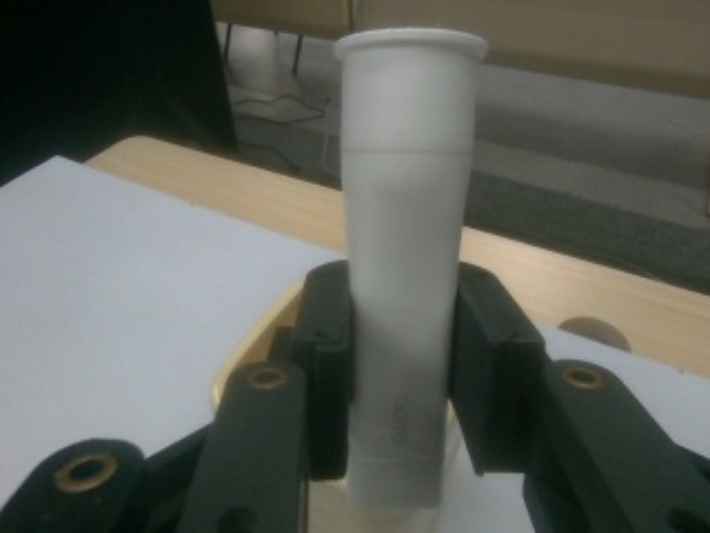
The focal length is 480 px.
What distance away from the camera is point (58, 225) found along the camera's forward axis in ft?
1.401

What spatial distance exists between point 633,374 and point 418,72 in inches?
11.49

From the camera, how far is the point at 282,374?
6.9 centimetres

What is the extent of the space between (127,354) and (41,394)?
55 mm

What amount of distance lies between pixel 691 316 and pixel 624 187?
1391 mm

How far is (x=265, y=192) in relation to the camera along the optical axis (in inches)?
19.17

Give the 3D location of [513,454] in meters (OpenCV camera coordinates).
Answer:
(0.025, 0.030, 0.076)

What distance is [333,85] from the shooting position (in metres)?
2.175

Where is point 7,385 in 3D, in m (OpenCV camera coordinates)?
(-0.226, 0.077, 0.310)

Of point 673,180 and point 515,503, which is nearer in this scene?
point 515,503

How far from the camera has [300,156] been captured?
1.780 m

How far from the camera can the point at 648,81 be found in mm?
1305

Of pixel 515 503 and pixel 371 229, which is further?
pixel 515 503

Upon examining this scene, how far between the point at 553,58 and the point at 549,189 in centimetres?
39.9

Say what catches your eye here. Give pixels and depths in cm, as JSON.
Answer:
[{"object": "glue stick", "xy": [404, 254], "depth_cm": 8.2}, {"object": "cup", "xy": [407, 220], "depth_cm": 8.0}]

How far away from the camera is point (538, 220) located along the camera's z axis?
147.3 centimetres

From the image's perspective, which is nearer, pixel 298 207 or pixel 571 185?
pixel 298 207

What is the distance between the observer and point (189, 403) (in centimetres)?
29.5
